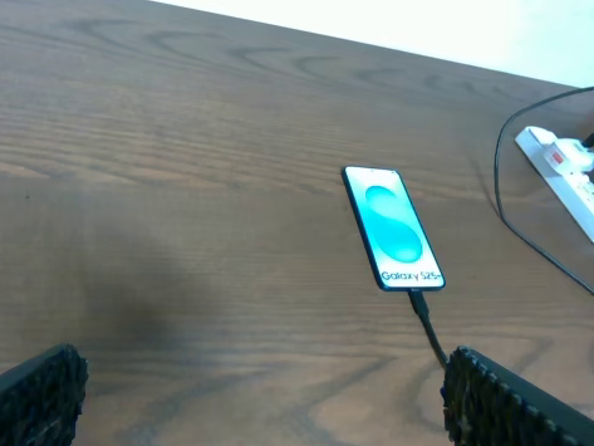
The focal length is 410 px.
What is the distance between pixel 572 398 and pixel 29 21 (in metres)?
0.688

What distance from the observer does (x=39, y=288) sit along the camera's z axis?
27.9cm

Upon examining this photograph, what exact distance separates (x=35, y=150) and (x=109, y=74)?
0.138 metres

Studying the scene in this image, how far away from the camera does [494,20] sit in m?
0.747

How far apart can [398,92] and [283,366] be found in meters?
0.481

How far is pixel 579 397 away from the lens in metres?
0.396

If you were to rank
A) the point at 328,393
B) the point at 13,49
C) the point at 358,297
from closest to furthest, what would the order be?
1. the point at 328,393
2. the point at 358,297
3. the point at 13,49

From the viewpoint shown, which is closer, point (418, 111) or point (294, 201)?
point (294, 201)

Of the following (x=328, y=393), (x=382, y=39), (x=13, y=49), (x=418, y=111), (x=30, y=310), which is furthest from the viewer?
(x=382, y=39)

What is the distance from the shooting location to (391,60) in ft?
2.280

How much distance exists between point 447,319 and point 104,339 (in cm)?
30.3

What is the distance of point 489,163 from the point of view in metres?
0.599

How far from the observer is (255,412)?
28.4 cm

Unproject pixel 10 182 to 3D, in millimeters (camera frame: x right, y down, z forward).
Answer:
(-238, -33, 320)

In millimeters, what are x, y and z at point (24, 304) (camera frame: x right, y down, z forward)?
(-190, 57, 269)

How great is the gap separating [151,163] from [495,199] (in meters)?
0.433

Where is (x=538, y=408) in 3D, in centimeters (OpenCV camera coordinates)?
(3.9, 3.0, 6.8)

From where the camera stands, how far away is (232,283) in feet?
1.110

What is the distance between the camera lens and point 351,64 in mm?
642

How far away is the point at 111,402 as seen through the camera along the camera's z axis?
0.254m

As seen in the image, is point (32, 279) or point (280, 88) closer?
point (32, 279)

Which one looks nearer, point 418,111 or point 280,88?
point 280,88

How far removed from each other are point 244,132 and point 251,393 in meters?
0.282
